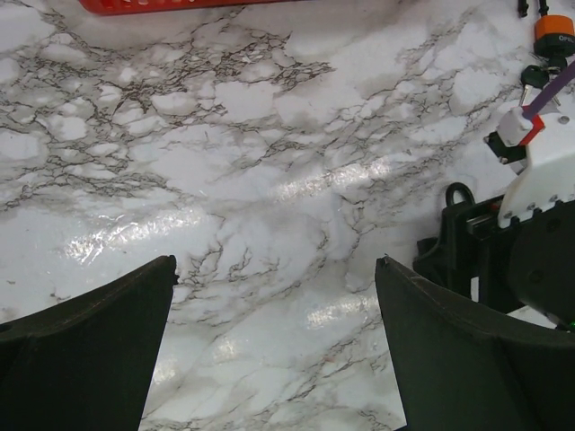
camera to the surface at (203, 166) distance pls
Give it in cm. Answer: 33.1
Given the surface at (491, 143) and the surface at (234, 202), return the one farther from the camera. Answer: surface at (234, 202)
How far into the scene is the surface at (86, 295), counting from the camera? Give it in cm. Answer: 9.9
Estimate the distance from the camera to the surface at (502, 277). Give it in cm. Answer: 26.0
